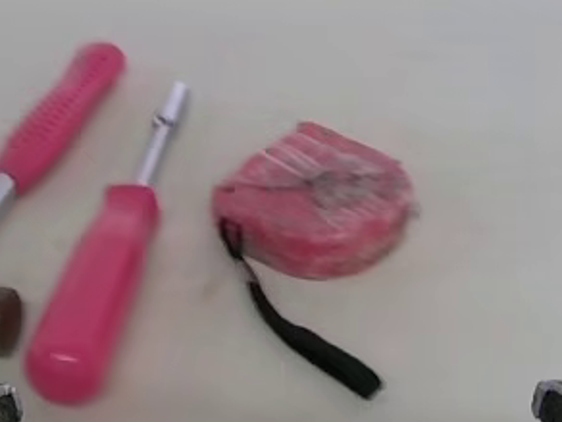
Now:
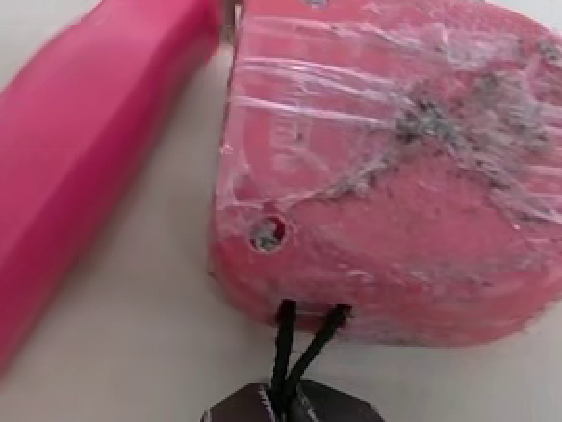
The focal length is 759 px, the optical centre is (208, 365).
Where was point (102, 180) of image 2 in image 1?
[106, 290]
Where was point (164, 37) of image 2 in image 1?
[131, 225]
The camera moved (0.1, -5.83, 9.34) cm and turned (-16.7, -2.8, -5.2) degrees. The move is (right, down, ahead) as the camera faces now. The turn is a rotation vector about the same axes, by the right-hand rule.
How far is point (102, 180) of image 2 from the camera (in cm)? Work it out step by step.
In image 1: (106, 290)
Lens distortion: small
Corrected for the turn = (106, 290) rotated by (16.7, 2.8, 5.2) degrees = (156, 46)
Shift in y = 46 − 180 = -134 px
Pixels from centre = 46 − 365 = -319 px
Depth = (focal length × move down − pixels from centre × move ahead) ÷ shift = (759 × (-5.83) − (-319) × 9.34) ÷ (-134) = (-4424.97 − (-2979.46)) ÷ (-134) = -1445.51 ÷ (-134) = 10.8 cm
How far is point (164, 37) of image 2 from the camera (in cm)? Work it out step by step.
In image 1: (131, 225)
Lens distortion: small
Corrected for the turn = (131, 225) rotated by (16.7, 2.8, 5.2) degrees = (187, -29)
Shift in y = -29 − 37 = -66 px
Pixels from centre = -29 − 365 = -394 px
Depth = (focal length × move down − pixels from centre × move ahead) ÷ shift = (759 × (-5.83) − (-394) × 9.34) ÷ (-66) = (-4424.97 − (-3679.96)) ÷ (-66) = -745.01 ÷ (-66) = 11.3 cm
